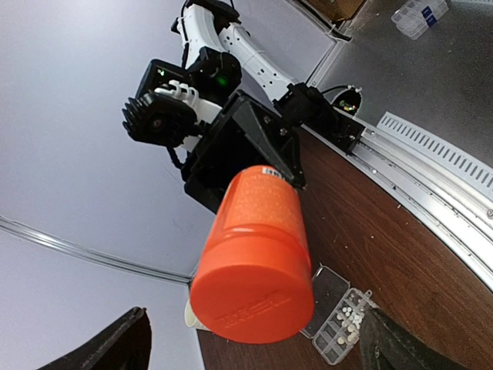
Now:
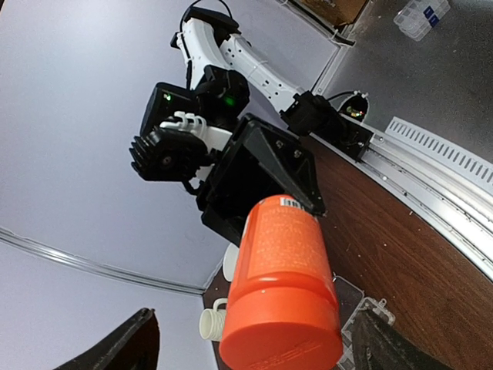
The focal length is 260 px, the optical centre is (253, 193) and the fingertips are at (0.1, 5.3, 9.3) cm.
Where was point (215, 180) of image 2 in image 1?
[201, 151]
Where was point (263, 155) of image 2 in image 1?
[250, 127]
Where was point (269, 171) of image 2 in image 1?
[254, 143]
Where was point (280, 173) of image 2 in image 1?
[265, 144]
